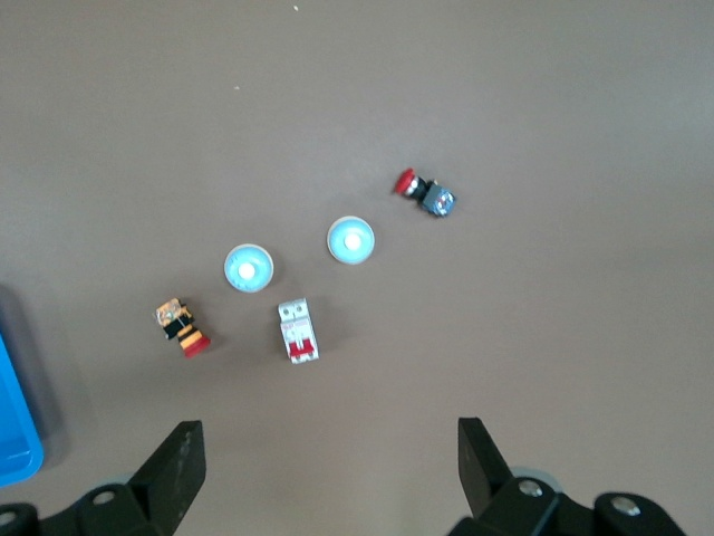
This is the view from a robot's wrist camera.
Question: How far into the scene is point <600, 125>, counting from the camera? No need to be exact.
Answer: The camera is separated from point <600, 125> by 62 cm.

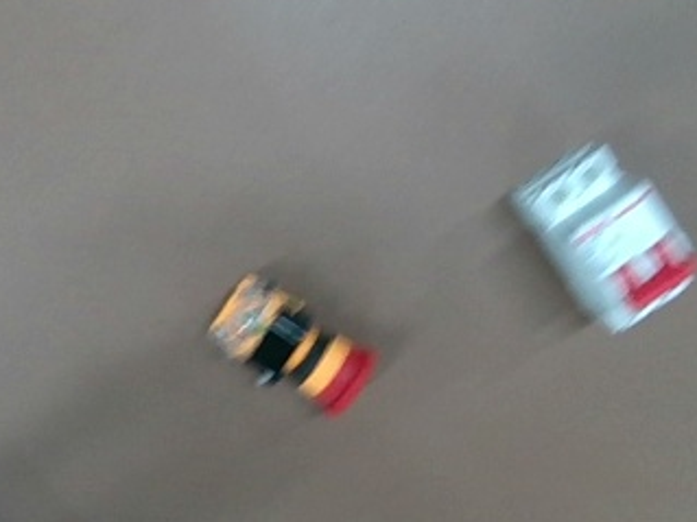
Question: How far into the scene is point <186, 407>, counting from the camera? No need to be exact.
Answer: The camera is separated from point <186, 407> by 43 cm.

